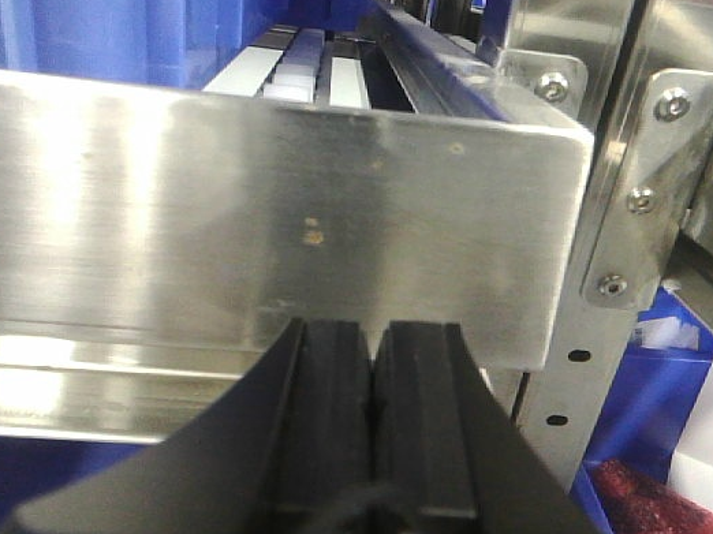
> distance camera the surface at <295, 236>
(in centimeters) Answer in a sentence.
I'd say 18.1cm.
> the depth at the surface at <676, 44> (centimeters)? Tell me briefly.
27.0cm, roughly.
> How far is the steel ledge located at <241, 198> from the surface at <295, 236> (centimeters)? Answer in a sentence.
I'd say 1.8cm.
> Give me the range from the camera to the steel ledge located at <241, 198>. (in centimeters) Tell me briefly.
Depth: 17.4cm.
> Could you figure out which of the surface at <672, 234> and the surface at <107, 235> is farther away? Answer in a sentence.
I'd go with the surface at <672, 234>.
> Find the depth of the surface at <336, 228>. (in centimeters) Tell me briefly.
Estimated at 17.6cm.
